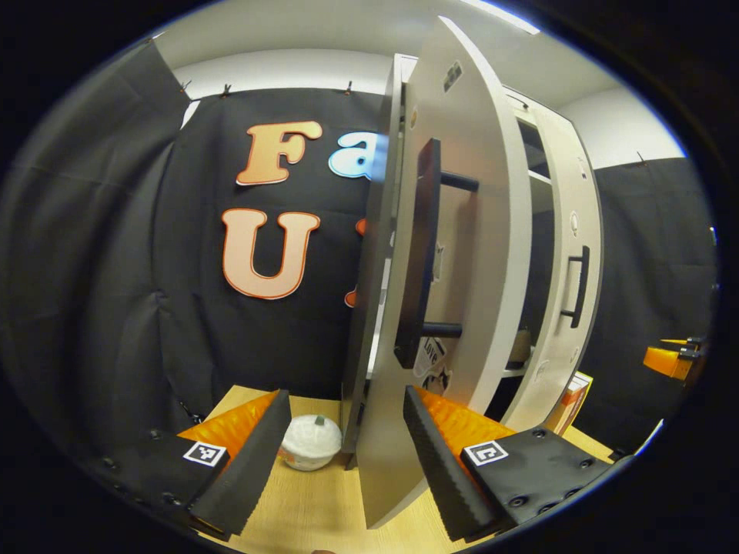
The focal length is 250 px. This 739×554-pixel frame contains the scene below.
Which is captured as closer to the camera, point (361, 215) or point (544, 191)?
point (544, 191)

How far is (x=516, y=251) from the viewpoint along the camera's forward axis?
112 mm

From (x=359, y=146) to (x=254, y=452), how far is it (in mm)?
881

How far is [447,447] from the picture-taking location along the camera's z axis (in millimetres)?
76

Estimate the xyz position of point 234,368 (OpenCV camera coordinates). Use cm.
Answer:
(-49.3, 38.7, 75.6)

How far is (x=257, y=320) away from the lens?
2.455 feet

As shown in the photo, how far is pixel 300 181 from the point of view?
717 millimetres

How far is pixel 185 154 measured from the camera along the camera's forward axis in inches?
22.91

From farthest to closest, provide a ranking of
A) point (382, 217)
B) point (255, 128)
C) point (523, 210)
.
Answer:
point (255, 128) → point (382, 217) → point (523, 210)

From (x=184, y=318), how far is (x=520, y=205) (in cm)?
91.6

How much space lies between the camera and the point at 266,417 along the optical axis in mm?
99

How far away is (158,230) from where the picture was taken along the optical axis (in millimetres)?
562

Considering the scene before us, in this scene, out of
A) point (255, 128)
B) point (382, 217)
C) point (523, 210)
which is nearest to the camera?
point (523, 210)

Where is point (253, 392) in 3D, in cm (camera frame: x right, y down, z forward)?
(-41.5, 48.2, 74.0)

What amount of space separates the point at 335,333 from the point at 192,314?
509mm

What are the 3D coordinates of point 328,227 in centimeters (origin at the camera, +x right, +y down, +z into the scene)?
(-12.7, -17.6, 74.6)

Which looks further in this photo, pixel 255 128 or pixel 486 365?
pixel 255 128

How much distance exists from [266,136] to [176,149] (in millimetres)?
347

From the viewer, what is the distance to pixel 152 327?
1.800ft

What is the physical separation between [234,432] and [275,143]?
897mm

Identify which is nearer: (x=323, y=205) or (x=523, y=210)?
(x=523, y=210)

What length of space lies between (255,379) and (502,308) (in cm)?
91.7

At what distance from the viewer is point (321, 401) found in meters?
0.79
